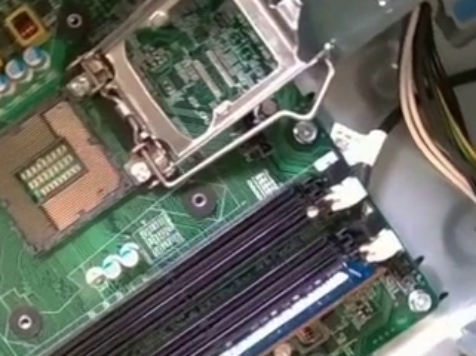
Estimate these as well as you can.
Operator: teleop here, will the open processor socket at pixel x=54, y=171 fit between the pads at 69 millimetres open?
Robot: yes
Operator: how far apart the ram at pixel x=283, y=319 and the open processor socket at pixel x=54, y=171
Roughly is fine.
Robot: 92 millimetres
